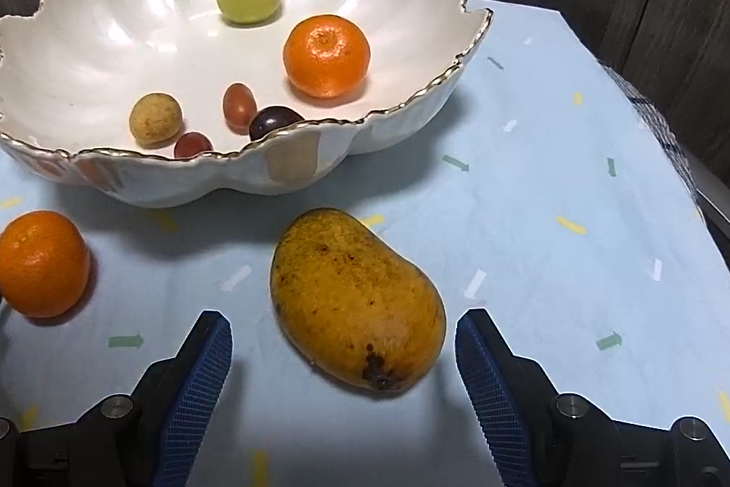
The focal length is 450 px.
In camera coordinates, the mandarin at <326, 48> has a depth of 22 cm.
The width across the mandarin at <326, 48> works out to 5 cm.
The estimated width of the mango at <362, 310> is 5 cm.
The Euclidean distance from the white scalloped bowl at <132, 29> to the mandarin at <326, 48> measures 17 cm.
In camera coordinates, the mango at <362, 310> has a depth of 13 cm.
